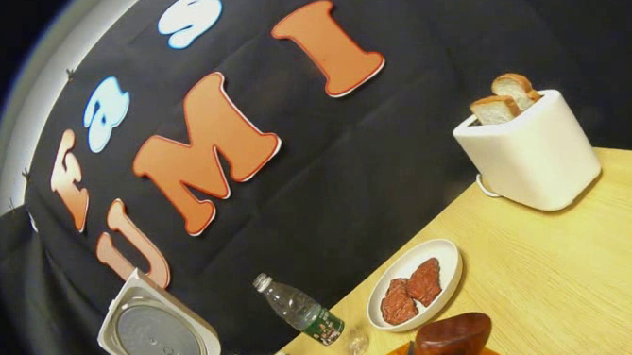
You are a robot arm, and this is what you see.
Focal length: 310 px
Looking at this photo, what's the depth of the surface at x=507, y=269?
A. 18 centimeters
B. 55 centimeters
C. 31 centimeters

C

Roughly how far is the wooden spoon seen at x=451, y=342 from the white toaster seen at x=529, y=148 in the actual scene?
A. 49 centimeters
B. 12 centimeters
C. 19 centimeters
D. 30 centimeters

D

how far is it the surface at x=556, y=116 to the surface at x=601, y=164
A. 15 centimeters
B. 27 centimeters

A

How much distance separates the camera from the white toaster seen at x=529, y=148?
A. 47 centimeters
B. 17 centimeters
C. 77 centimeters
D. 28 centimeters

D

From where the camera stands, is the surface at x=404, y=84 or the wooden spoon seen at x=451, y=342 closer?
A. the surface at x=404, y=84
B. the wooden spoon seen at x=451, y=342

B

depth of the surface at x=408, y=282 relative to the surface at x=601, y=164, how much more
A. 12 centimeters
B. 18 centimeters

B

